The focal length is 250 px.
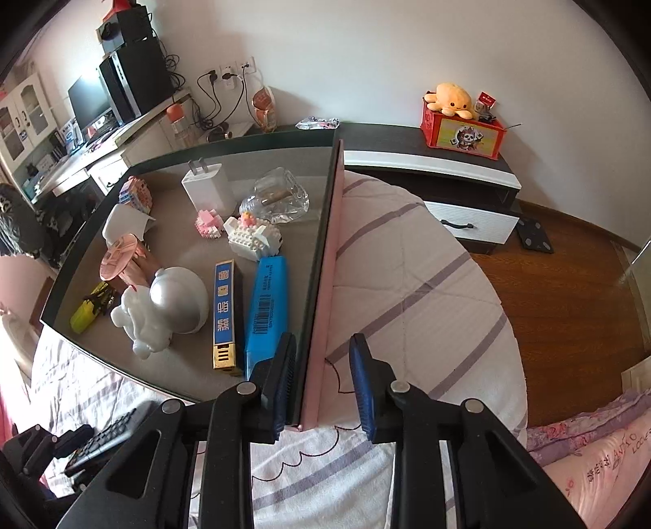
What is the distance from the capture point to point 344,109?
94.8 cm

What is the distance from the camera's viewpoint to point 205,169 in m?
0.195

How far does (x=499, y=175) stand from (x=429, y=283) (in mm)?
919

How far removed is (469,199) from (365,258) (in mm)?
889

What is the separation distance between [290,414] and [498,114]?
1349 millimetres

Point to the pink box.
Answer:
(326,292)

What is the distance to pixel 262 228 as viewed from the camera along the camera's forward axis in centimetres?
17.4

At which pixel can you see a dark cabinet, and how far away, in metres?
(427, 158), 0.788 metres

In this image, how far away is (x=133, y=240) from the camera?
157 mm

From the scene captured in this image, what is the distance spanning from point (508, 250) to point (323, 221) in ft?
4.293

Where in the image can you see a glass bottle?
(276,199)

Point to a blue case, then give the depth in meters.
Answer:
(265, 309), 0.157 meters

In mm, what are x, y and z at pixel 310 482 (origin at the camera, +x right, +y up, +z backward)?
(-6, -118, -111)

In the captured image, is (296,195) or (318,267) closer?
(318,267)

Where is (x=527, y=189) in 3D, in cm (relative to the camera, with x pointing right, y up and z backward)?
(121.4, 52.3, -102.7)

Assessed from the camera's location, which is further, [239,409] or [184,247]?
[184,247]

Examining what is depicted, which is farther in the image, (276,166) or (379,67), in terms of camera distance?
(379,67)

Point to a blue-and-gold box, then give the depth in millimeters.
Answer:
(223, 313), 152 millimeters

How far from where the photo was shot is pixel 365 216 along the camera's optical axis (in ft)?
0.693

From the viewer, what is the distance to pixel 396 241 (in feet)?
0.637

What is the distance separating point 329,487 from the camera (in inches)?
4.24

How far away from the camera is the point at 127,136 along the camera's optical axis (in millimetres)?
615

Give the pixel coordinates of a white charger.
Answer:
[207, 187]
